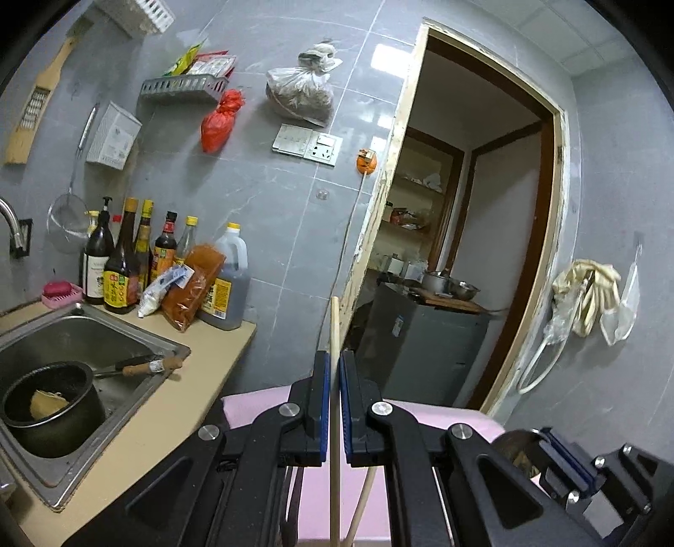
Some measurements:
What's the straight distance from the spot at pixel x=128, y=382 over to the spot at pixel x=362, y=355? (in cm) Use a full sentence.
The distance separating the spot at pixel x=128, y=382 and the spot at pixel x=362, y=355 is roughly 136.7 cm.
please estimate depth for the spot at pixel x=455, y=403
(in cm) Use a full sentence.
Looking through the camera, the spot at pixel x=455, y=403 is about 126.5 cm away.
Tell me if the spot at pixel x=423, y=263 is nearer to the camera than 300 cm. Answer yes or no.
yes
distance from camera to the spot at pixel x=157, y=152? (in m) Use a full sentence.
The spot at pixel x=157, y=152 has a depth from the camera of 0.557 m.
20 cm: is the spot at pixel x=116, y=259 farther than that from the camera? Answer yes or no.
yes
